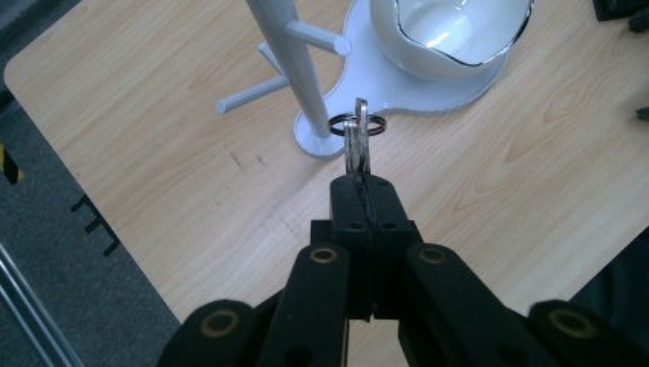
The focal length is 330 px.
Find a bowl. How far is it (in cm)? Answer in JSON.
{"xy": [444, 37], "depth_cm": 33.7}
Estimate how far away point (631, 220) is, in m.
0.31
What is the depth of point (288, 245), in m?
0.33
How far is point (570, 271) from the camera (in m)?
0.30
